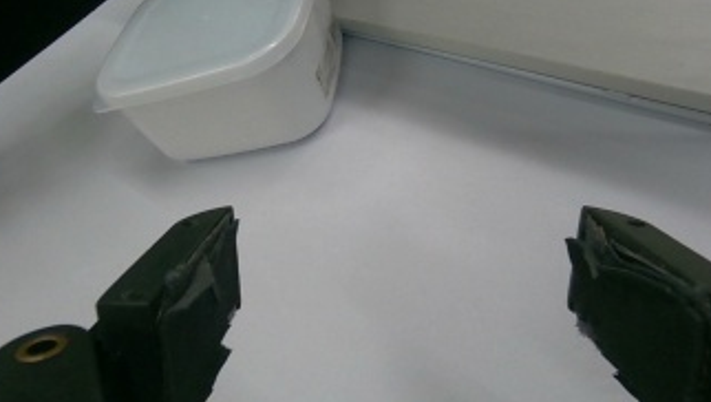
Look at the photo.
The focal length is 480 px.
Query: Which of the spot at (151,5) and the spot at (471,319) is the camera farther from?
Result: The spot at (151,5)
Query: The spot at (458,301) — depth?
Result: 8 inches
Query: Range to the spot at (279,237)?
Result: 10 inches
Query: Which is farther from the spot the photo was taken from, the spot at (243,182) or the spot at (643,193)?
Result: The spot at (243,182)
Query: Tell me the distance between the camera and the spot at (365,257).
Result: 9 inches
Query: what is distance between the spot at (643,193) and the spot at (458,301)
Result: 3 inches
